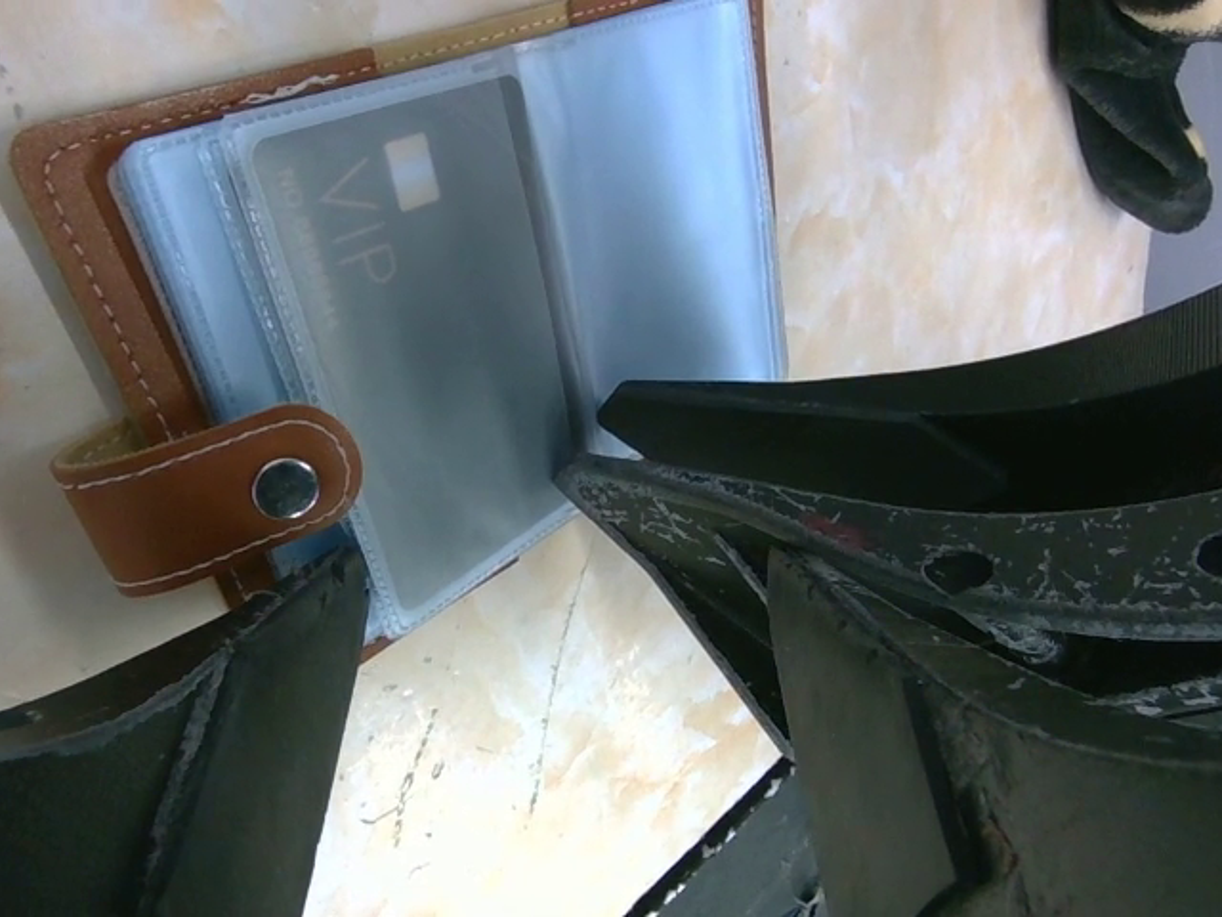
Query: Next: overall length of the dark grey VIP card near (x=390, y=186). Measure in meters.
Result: ~0.085 m
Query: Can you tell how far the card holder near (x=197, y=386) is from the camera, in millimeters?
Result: ~123 mm
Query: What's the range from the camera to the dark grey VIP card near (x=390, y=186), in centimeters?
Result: ~13.6 cm
